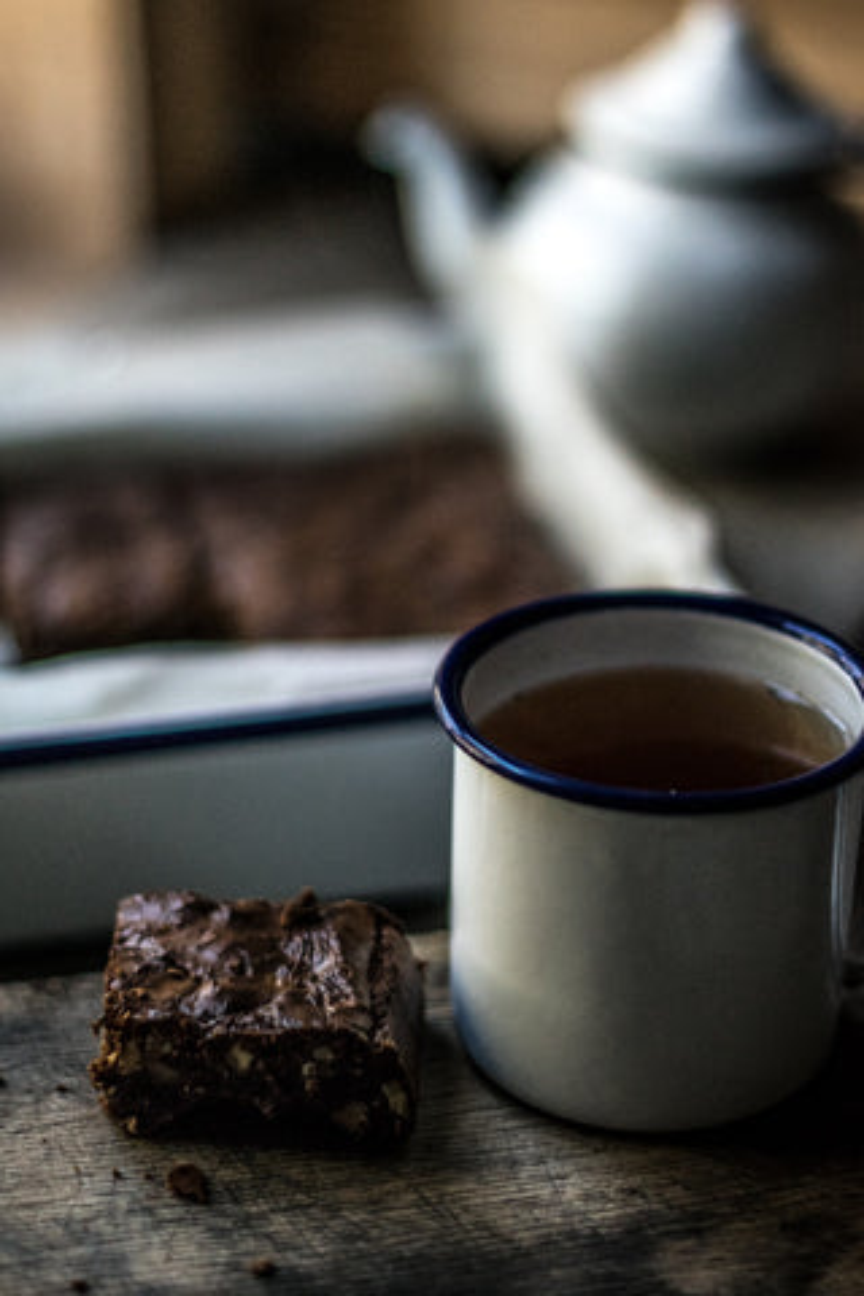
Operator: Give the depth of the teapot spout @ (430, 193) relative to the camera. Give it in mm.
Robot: 837 mm
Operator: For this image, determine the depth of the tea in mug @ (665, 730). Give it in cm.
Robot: 48.3 cm
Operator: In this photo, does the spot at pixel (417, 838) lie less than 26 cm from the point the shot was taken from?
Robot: no
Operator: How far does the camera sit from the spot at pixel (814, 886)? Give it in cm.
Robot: 45.1 cm
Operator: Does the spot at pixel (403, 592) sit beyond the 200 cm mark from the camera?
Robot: no
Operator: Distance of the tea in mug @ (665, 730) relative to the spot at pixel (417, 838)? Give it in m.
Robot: 0.074 m
